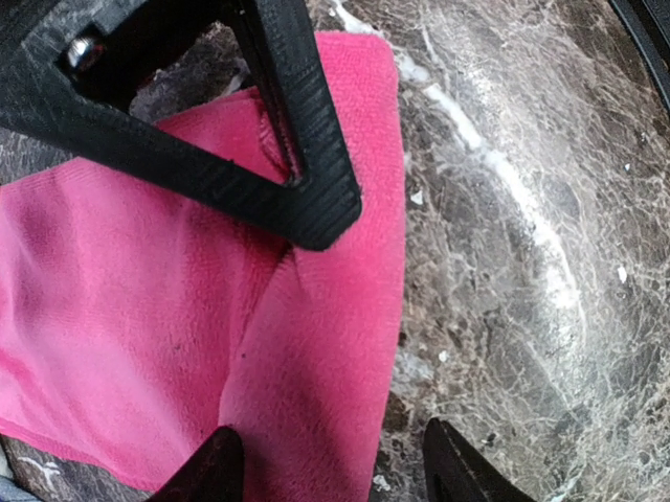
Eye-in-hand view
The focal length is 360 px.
Q: The distance from the gripper fingertips to the pink towel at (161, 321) is what? No need to be exact.
A: Roughly 6 centimeters
